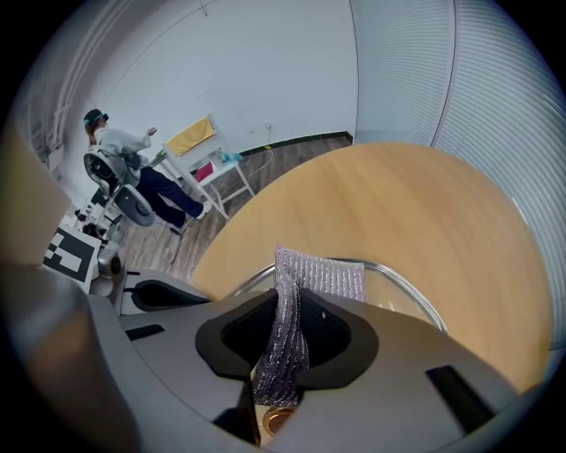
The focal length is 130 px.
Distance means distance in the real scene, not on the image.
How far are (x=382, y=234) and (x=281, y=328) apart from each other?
6.58 inches

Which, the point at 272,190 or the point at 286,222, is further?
the point at 272,190

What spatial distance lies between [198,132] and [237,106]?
111.4cm

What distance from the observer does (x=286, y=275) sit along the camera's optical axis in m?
0.113

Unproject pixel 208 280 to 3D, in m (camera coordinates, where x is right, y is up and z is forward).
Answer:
(-0.122, -0.083, 0.177)

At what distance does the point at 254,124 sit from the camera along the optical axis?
1.493 m

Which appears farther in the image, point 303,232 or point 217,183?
point 217,183

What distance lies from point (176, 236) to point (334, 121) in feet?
8.029

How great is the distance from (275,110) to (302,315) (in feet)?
6.454

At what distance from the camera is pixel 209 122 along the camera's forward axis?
61.8 centimetres

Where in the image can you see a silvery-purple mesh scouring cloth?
(312, 274)

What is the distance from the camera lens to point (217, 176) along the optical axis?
0.938 meters

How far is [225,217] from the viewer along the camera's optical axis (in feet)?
4.239

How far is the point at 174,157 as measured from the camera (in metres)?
0.634

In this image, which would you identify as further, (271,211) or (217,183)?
(217,183)

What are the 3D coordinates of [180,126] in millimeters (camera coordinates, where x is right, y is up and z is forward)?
(-1507, 1384, 1307)

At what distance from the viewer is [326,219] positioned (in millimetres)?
192

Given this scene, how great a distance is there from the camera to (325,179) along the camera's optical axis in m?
0.238
